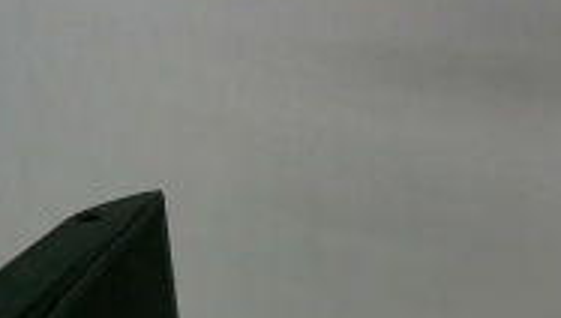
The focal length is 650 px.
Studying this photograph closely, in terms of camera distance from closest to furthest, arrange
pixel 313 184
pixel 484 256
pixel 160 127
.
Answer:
pixel 484 256 → pixel 313 184 → pixel 160 127

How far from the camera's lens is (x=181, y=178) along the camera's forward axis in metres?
0.21

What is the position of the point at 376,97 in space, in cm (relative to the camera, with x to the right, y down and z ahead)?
(2.5, -1.6, 17.1)

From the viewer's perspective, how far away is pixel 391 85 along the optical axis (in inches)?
6.62

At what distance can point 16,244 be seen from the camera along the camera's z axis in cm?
25.1

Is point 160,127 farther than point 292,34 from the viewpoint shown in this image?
Yes

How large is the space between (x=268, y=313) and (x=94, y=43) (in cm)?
9.7

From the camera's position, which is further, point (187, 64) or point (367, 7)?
point (187, 64)

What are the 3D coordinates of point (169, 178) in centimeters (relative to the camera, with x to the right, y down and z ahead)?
(-3.3, 0.6, 21.0)

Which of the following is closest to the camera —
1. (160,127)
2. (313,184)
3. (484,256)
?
(484,256)

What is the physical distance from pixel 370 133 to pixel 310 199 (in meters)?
0.03

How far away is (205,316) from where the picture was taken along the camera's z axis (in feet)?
0.71

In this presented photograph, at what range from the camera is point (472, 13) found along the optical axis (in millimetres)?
154

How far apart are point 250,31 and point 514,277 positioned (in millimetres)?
98

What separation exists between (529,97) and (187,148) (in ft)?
0.34

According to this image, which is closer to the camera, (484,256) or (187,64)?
(484,256)

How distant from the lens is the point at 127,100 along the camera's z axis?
21.1 cm

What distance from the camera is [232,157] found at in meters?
0.20

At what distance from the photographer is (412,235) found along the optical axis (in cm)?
17.4

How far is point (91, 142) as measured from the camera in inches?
8.75

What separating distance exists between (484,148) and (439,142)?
12 mm

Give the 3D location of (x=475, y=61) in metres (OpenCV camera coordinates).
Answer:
(0.048, -0.024, 0.156)

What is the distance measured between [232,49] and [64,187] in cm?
8.2
